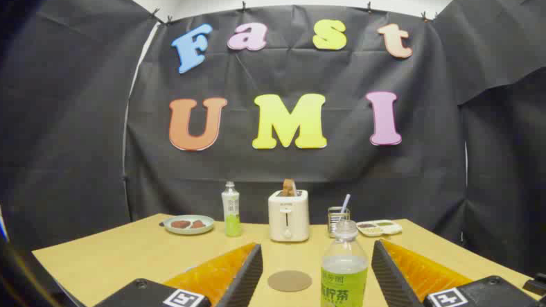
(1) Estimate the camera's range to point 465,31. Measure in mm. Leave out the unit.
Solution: 605
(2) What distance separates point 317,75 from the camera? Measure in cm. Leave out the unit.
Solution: 96.5
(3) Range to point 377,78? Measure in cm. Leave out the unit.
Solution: 91.9
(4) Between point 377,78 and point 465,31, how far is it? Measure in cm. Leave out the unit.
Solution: 59.7
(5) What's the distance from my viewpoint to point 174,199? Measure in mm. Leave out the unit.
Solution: 998
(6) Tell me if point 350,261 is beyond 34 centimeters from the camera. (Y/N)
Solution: N
